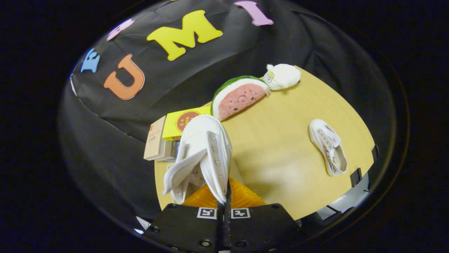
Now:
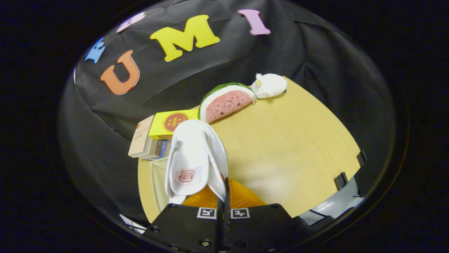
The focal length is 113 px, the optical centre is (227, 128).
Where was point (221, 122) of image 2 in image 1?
[235, 118]
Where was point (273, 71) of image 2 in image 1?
[283, 61]
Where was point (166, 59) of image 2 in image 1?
[169, 58]
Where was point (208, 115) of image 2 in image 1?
[221, 112]
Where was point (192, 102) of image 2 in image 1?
[203, 99]
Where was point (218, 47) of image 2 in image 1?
[221, 41]
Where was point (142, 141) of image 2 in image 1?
[156, 144]
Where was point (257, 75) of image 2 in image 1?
[268, 66]
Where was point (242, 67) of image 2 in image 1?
[251, 60]
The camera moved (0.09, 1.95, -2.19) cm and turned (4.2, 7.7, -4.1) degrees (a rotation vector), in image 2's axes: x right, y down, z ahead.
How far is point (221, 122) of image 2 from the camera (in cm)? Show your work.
Match in image 1: (235, 118)
Lens distortion: small
Without the rotation = (235, 118) rotated by (-4.2, -7.7, 4.1) degrees = (220, 126)
Parallax in y = 126 - 122 = 4 px, too small to triangulate
Depth ~ 55.8 cm
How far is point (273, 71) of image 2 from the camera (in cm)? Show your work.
Match in image 1: (283, 61)
Lens distortion: too large to triangulate
Depth ~ 72.3 cm
